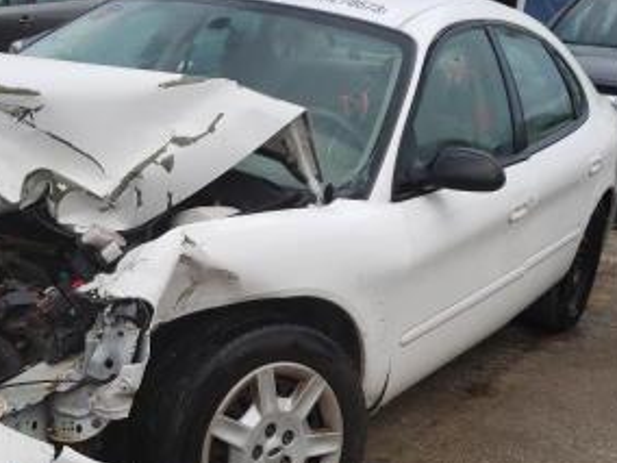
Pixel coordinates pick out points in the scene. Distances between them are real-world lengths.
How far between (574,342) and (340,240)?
291 centimetres

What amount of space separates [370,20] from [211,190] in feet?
3.41

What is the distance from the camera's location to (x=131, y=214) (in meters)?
2.76

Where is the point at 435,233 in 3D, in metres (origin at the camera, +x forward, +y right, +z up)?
(3.54, 0.40, -0.01)

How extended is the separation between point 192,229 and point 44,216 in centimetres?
39

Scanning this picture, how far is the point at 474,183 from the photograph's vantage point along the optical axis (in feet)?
11.2

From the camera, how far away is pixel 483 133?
413 centimetres

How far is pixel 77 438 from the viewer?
2.35m

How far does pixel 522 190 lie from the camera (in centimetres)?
422

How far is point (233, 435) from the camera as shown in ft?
9.15

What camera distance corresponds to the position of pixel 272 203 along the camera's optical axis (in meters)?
3.12

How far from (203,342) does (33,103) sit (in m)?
0.77

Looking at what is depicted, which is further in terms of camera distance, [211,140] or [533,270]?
[533,270]

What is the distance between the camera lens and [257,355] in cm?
279

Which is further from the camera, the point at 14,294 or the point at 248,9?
the point at 248,9

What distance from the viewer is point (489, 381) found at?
494 cm

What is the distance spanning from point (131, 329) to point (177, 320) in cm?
38

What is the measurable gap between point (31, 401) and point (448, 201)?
5.83ft

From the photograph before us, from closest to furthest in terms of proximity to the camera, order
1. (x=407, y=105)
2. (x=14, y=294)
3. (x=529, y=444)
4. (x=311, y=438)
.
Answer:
(x=14, y=294) < (x=311, y=438) < (x=407, y=105) < (x=529, y=444)

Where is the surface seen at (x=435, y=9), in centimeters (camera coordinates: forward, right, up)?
(403, 45, 80)

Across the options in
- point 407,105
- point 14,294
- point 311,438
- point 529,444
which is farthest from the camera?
point 529,444

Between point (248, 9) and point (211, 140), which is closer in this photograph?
point (211, 140)

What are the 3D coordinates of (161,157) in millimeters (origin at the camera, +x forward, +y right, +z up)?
(2816, -384, 194)
